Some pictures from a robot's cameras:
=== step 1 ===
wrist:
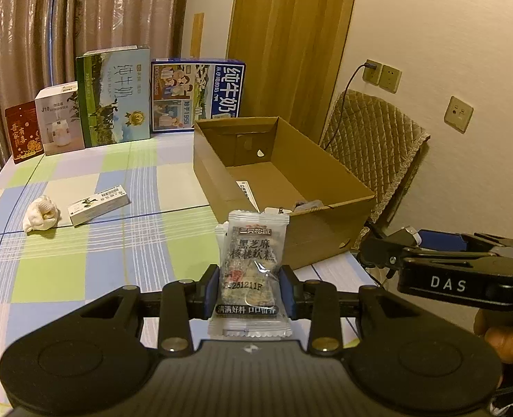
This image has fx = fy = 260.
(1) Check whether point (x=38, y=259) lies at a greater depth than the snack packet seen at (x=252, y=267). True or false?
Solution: True
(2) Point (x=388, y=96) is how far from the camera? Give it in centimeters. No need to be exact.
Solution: 79
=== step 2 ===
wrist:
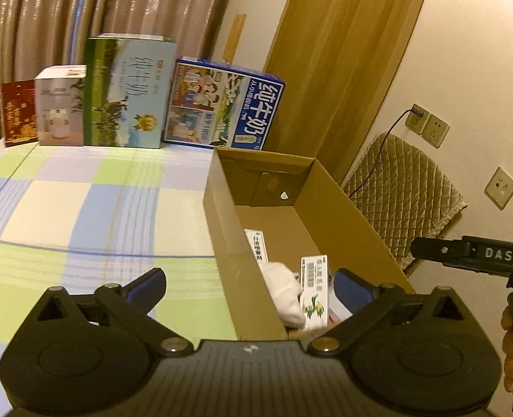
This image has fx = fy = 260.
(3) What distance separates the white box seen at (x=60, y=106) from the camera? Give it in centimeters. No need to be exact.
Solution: 43
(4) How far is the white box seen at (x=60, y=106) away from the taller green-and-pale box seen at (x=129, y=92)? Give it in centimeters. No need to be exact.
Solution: 18
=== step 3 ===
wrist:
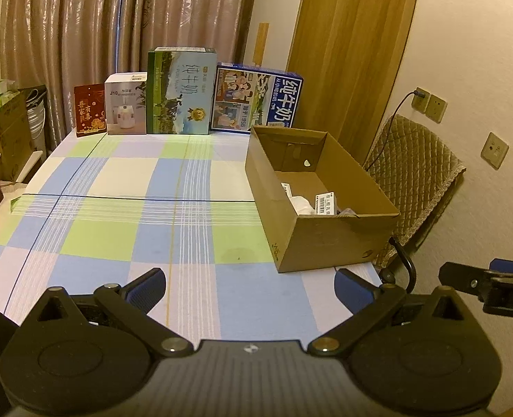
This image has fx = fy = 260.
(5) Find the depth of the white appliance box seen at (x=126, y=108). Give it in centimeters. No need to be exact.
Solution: 67
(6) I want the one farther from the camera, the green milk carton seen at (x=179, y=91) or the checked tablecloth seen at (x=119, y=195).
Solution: green milk carton
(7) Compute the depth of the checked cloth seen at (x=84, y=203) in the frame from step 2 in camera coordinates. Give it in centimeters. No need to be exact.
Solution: 40
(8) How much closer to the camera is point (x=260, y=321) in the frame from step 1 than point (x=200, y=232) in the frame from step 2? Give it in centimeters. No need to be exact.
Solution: 32
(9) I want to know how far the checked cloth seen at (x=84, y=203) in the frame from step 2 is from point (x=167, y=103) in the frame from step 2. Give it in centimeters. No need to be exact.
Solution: 30
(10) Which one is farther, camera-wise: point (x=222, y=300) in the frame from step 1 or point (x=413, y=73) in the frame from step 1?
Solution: point (x=413, y=73) in the frame from step 1
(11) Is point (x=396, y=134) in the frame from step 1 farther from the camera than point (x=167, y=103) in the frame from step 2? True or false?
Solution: True
